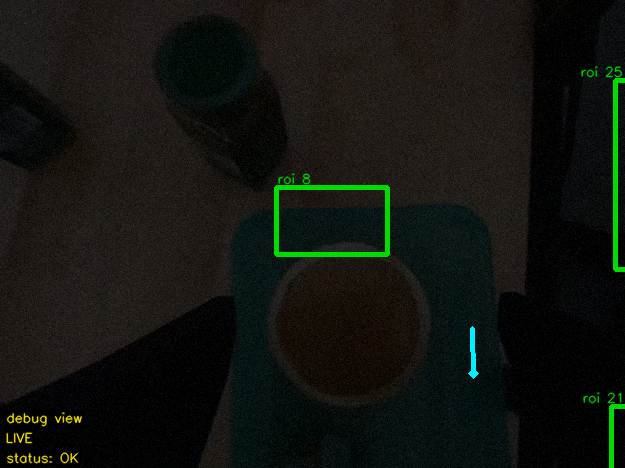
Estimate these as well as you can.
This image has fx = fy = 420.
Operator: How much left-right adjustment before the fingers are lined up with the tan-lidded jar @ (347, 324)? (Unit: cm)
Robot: left 0.4 centimetres
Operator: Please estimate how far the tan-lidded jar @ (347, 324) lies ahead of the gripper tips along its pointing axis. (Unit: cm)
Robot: approx. 4.3 centimetres
